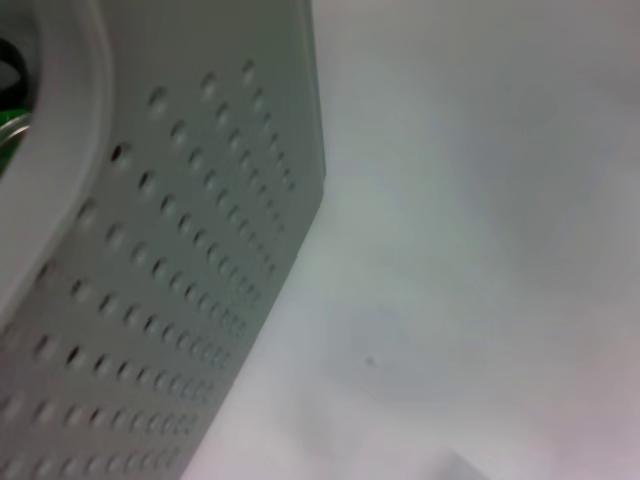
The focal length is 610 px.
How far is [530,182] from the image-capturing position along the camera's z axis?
0.236m

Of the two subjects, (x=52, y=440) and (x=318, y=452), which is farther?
(x=318, y=452)

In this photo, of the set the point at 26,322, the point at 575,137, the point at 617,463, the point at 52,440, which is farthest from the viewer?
the point at 575,137

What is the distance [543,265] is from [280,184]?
0.377 ft

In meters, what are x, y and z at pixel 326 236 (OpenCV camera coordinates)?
(0.005, -0.003, 0.238)

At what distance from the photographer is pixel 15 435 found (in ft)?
0.311

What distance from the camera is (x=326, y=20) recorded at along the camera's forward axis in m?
0.267

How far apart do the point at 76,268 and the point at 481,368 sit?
0.163 m

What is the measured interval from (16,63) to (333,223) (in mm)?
152

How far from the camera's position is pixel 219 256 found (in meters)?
0.142

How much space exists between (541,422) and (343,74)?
0.155 m

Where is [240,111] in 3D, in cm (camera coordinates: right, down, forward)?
(-1.4, -2.6, 11.8)

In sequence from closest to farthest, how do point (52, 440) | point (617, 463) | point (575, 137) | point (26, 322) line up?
point (26, 322) < point (52, 440) < point (617, 463) < point (575, 137)

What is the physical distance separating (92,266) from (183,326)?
5.1 centimetres

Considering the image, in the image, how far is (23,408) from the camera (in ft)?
0.307

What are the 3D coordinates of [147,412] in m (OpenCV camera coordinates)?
(-0.040, 0.041, 0.147)

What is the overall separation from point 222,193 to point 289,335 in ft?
0.355

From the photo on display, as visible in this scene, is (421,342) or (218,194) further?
(421,342)

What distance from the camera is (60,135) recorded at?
7.8 cm

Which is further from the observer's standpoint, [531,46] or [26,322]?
[531,46]

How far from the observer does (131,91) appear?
0.269ft

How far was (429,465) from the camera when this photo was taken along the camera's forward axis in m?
0.209

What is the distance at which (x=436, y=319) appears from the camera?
0.732 feet
